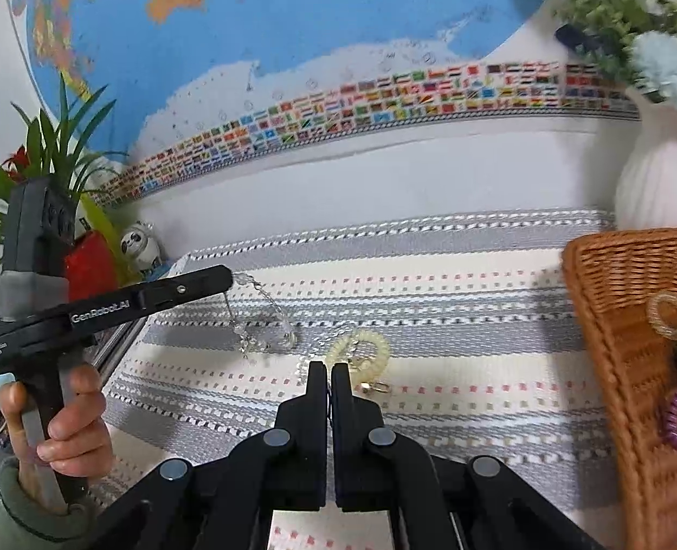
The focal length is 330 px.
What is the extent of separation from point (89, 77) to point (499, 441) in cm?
67.6

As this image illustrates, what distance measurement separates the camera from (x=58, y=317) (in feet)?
0.397

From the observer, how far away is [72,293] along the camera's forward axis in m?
0.359

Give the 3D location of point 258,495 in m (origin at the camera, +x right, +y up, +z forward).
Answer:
(-0.016, -0.046, 0.057)

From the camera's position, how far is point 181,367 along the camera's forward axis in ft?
1.084

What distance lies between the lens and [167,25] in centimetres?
28.7

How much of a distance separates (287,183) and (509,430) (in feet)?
1.187

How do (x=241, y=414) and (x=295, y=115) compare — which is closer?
(x=241, y=414)

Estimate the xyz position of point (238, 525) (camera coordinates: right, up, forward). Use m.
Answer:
(-0.019, -0.047, 0.047)

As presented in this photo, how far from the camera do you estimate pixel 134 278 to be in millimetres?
536

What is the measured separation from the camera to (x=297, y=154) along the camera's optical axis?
378 millimetres

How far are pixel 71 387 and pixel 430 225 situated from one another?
14.43 inches

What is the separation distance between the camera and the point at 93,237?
15.31 inches

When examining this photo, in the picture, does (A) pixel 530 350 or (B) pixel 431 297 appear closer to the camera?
(A) pixel 530 350

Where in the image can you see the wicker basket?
(618,316)

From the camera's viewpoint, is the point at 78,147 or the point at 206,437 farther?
the point at 78,147

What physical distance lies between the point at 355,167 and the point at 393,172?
44 mm

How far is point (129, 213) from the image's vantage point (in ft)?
1.716

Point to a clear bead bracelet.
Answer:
(262, 325)
